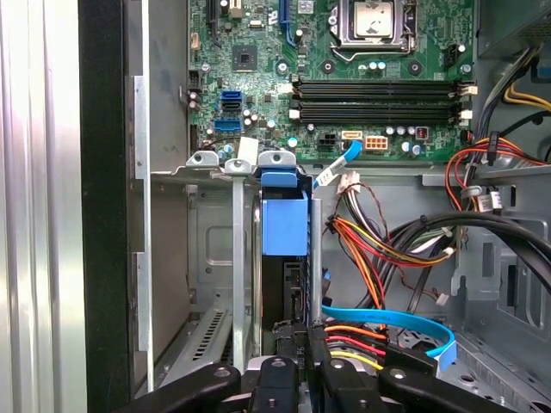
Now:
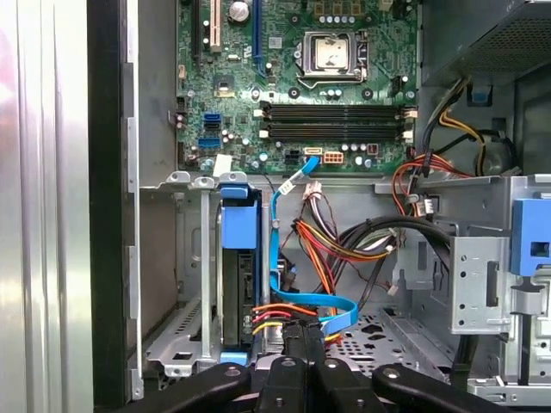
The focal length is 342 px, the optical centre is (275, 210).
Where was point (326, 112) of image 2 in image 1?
[367, 89]
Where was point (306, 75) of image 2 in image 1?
[342, 45]
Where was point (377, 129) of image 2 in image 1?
[426, 109]
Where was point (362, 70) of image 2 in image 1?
[409, 39]
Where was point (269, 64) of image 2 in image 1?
[299, 32]
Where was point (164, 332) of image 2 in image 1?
[180, 357]
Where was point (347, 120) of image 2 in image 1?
[391, 99]
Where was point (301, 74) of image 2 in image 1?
[337, 44]
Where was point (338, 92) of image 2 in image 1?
[381, 65]
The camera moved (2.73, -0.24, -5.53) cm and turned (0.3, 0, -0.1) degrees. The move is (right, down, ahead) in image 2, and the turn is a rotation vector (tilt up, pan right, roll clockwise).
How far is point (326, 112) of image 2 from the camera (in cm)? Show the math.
Match in image 1: (367, 89)
Lens distortion: small
With the camera's turn undone = (367, 89) rotated by (-0.3, 0, 0.1) degrees = (367, 91)
Shift in x = 367 - 326 = 41 px
Pixels from centre = 367 - 275 = 92 px
Depth = (focal length * move right - pixels from centre * move ahead) / shift = (342 * 2.73 - 92 * (-5.53)) / 41 = (933.66 - (-508.76)) / 41 = 1442.42 / 41 = 35.2 cm
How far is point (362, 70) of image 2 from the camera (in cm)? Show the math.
Match in image 1: (409, 39)
Lens distortion: small
With the camera's turn undone = (409, 39) rotated by (-0.3, 0, 0.1) degrees = (409, 41)
Shift in x = 409 - 362 = 47 px
Pixels from centre = 409 - 275 = 134 px
Depth = (focal length * move right - pixels from centre * move ahead) / shift = (342 * 2.73 - 134 * (-5.53)) / 47 = (933.66 - (-741.02)) / 47 = 1674.68 / 47 = 35.6 cm
